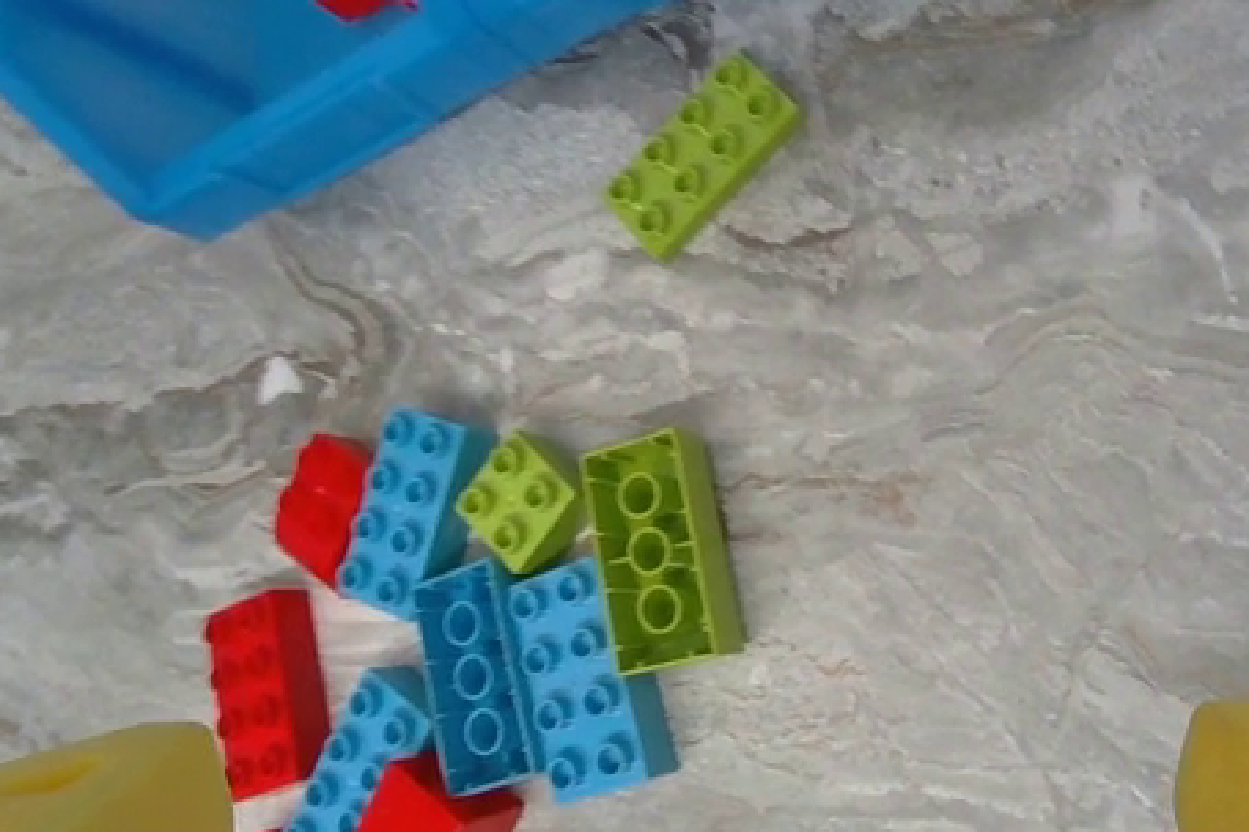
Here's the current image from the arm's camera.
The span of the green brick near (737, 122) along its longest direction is 6.2cm.
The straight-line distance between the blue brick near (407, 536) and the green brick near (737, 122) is 16.4cm.
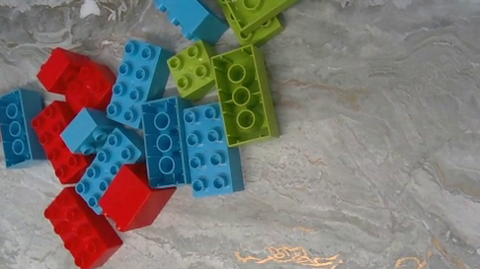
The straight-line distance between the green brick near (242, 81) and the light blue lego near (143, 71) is 7.9cm.
